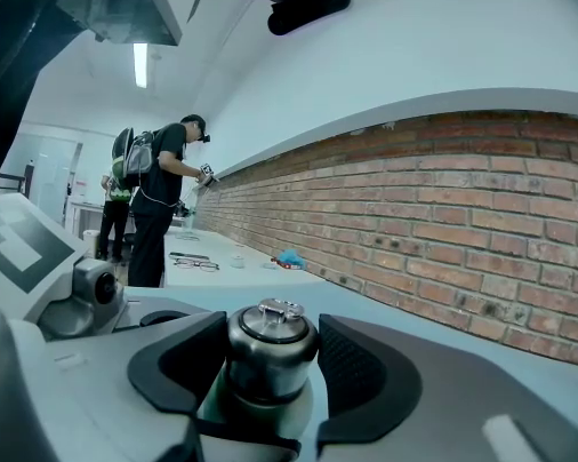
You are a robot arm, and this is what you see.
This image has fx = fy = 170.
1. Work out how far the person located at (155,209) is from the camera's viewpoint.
91.9 cm
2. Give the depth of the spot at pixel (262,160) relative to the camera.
116.8 cm
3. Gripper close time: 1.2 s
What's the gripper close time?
1.2 s
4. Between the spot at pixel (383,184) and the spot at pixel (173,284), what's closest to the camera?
the spot at pixel (173,284)
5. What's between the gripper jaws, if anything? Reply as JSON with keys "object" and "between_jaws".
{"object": "shiny metallic cylinder with a rounded top", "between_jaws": true}
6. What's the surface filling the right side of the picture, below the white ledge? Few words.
a red-brown brick wall
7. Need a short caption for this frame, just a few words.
Wrist view of a gripper indoors
